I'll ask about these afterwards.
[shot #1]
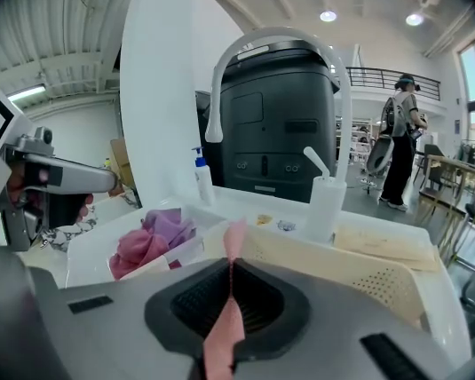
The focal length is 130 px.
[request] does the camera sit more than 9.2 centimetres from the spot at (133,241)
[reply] yep
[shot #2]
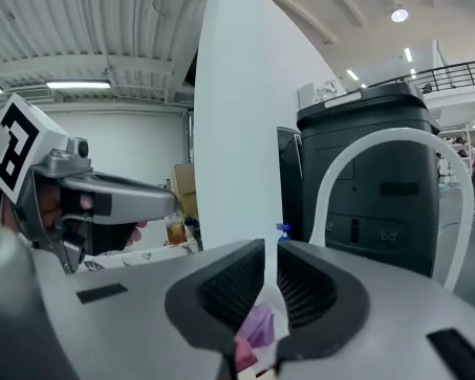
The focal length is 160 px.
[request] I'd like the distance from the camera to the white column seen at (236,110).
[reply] Close to 43.3 centimetres.
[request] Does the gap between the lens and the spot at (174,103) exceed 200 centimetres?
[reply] yep
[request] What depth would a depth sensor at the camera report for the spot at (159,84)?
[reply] It's 274.4 centimetres away.
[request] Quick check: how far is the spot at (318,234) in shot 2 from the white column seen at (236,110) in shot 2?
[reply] They're about 39.7 centimetres apart.
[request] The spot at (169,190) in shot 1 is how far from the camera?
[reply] That's 44.0 centimetres.
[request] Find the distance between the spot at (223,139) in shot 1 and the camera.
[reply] Depth: 64.5 centimetres.
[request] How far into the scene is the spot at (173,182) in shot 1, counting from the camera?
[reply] Maybe 44.4 centimetres.
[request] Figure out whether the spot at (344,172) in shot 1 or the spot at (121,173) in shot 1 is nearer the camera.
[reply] The spot at (344,172) in shot 1 is the nearer one.
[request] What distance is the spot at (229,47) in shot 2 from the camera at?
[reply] Looks like 39.1 centimetres.
